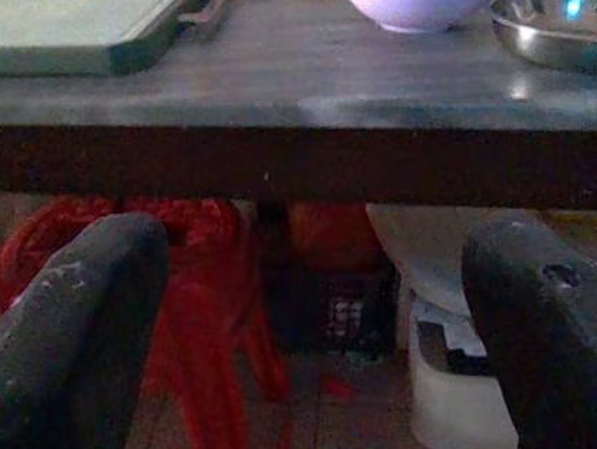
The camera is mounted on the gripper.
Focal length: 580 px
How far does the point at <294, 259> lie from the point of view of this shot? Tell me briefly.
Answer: Somewhere near 39.0 inches.
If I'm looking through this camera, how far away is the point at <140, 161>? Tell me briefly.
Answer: Approximately 15.4 inches.
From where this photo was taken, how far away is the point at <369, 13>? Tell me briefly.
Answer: Roughly 18.0 inches.
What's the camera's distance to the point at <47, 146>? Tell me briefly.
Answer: 15.3 inches from the camera.
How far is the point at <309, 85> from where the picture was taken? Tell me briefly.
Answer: It's about 15.2 inches away.
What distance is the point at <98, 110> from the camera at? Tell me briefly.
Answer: Depth: 14.6 inches.
